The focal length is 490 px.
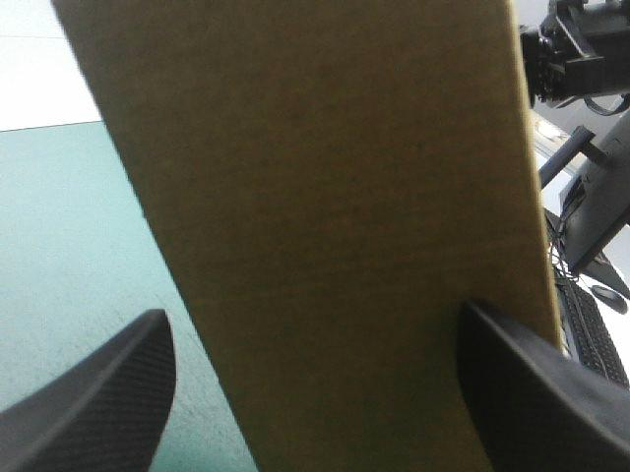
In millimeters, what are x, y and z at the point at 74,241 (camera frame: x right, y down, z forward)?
(-245, 31, 508)

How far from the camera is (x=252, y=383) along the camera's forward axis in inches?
5.55

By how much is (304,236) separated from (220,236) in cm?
2.2

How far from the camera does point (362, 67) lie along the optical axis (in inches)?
4.15

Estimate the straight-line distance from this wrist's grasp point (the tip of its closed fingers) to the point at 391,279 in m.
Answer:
0.024

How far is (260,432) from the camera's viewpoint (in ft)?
0.486

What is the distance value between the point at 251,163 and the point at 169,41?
0.032m

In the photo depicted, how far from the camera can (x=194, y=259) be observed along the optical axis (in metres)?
0.129

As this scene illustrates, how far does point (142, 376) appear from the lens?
99 mm

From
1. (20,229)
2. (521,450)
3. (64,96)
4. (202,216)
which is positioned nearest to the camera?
(521,450)

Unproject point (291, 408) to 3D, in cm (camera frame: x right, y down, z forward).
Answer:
(-0.6, 5.7, 14.2)

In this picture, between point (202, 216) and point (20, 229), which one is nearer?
point (202, 216)

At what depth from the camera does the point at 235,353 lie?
13.8 centimetres

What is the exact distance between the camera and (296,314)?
0.426 feet

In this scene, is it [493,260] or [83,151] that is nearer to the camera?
[493,260]

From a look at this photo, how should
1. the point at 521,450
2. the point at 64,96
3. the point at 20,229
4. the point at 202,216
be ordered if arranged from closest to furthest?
the point at 521,450 → the point at 202,216 → the point at 20,229 → the point at 64,96

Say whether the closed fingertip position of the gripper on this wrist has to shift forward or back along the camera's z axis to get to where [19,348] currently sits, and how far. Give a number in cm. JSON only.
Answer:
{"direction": "forward", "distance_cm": 27.6}

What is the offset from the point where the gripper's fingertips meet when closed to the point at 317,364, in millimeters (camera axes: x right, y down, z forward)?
(0, 11, 15)

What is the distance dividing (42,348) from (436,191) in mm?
403

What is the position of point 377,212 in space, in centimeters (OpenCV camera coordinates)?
(1.6, 0.0, 11.7)

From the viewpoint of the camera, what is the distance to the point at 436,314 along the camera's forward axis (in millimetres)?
123

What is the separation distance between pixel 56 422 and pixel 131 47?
0.079 m

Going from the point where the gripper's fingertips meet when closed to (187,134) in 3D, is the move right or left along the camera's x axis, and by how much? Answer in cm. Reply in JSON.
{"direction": "left", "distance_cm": 3.1}

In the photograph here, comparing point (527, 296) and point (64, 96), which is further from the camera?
point (64, 96)

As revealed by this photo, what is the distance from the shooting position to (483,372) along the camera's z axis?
4.08 inches

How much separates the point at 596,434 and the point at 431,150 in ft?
0.206

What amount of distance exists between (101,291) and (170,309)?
0.068 meters
